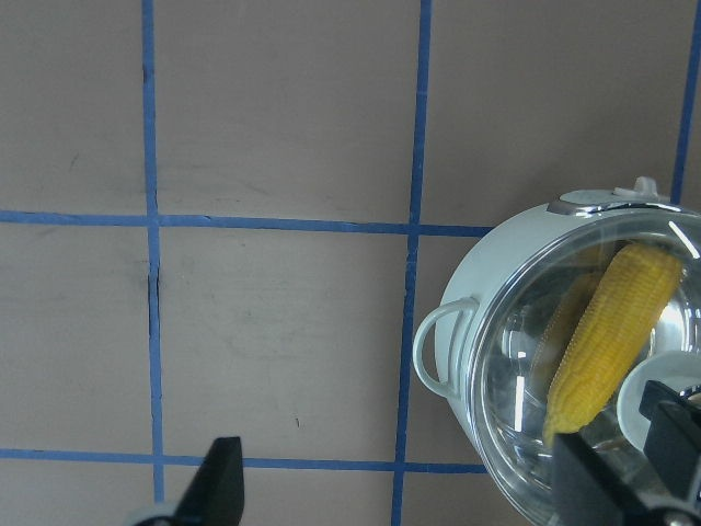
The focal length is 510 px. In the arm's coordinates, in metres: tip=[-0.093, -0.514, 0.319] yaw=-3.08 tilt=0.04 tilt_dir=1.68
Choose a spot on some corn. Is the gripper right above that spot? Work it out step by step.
Corn: pixel (613, 329)
Spot straight below the gripper: (366, 276)
Offset right in the image ≈ 0.189 m
Offset up in the image ≈ -0.030 m
Image right, in the arm's axes = (cos(yaw), sin(yaw)) = (cos(-3.08), sin(-3.08)) = (-0.998, -0.062)
Image up, in the arm's axes = (-sin(yaw), cos(yaw)) = (0.062, -0.998)
Move = offset right · image right + offset up · image up = 0.189 · (-0.998, -0.062) + (-0.030) · (0.062, -0.998) = (-0.190, 0.018) m
New position = tip + move = (-0.093, -0.514) + (-0.190, 0.018) = (-0.283, -0.496) m
Distance to move = √((-0.190)² + 0.018²) = 0.191 m
Lined up (within 0.02 m)? 0.191 ≥ 0.02, so no
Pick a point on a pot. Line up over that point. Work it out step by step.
Pot: pixel (438, 350)
Spot straight below the gripper: (366, 276)
Offset right in the image ≈ 0.057 m
Offset up in the image ≈ -0.051 m
Image right, in the arm's axes = (cos(yaw), sin(yaw)) = (cos(-3.08), sin(-3.08)) = (-0.998, -0.062)
Image up, in the arm's axes = (-sin(yaw), cos(yaw)) = (0.062, -0.998)
Move = offset right · image right + offset up · image up = 0.057 · (-0.998, -0.062) + (-0.051) · (0.062, -0.998) = (-0.060, 0.047) m
New position = tip + move = (-0.093, -0.514) + (-0.060, 0.047) = (-0.153, -0.467) m
Distance to move = √((-0.060)² + 0.047²) = 0.076 m
Lined up before the move (within 0.02 m)? 0.076 ≥ 0.02, so no
